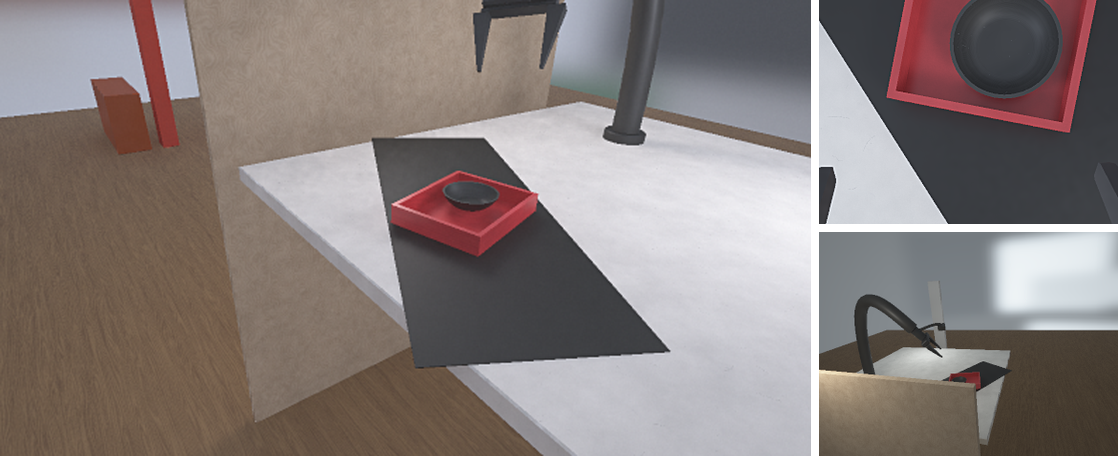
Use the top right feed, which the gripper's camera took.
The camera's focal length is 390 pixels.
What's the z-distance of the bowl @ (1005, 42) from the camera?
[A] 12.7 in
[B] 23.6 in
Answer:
[A]
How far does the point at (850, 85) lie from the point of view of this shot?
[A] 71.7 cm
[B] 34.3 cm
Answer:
[B]
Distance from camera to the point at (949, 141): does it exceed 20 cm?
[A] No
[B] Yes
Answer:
[B]
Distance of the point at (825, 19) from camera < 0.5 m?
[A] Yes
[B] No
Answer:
[A]
